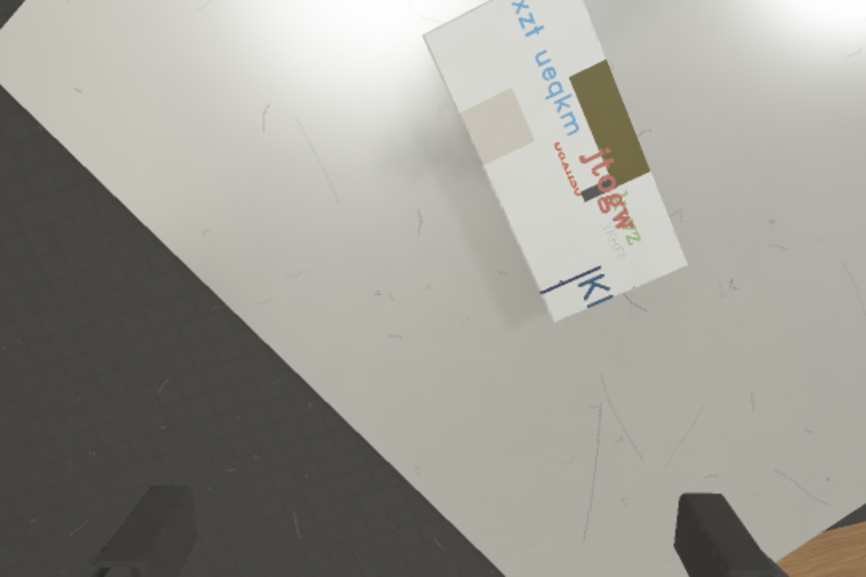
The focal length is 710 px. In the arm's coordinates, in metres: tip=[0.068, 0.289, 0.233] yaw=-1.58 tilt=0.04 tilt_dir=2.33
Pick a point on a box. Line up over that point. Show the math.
Box: at (557, 148)
Going straight down, the gripper lands at: (452, 232)
Offset right in the image ≈ 0.037 m
Offset up in the image ≈ 0.036 m
Image right, in the arm's axes = (cos(yaw), sin(yaw)) = (cos(-1.58), sin(-1.58)) = (-0.009, -1.000)
Image up, in the arm's axes = (-sin(yaw), cos(yaw)) = (1.000, -0.009)
Move = offset right × image right + offset up × image up = 0.037 × (-0.009, -1.000) + 0.036 × (1.000, -0.009) = (0.036, -0.037) m
Goal = tip + move = (0.068, 0.289) + (0.036, -0.037) = (0.104, 0.252) m
Distance to move = √(0.036² + (-0.037)²) = 0.052 m
Lined up to begin with (within 0.02 m)? 0.052 ≥ 0.02, so no
